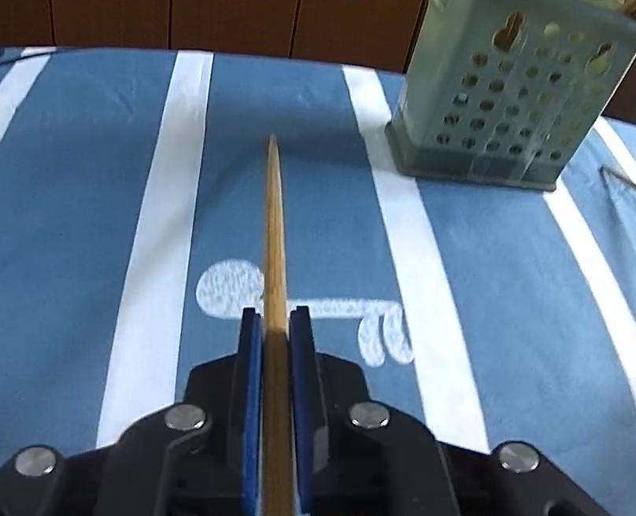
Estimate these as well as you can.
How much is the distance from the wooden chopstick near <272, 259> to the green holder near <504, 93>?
Around 18.9 centimetres
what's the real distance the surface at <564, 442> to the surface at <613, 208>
Around 21.6 centimetres
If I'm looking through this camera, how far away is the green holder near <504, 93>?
Around 25.7 centimetres
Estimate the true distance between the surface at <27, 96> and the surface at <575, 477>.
Around 40.5 centimetres
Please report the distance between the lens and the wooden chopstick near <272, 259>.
Around 15.1 centimetres
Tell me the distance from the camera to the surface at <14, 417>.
Around 15.9 centimetres
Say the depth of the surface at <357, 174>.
Around 29.6 centimetres
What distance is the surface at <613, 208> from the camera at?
Around 33.4 centimetres
